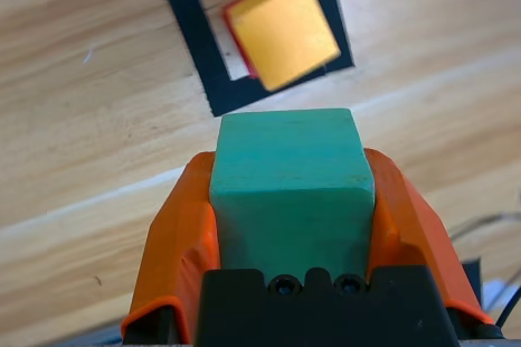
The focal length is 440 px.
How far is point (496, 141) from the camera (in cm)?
33.5
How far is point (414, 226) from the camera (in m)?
0.101
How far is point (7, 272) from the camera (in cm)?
34.0
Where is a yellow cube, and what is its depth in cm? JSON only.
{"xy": [277, 24], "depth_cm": 20.3}
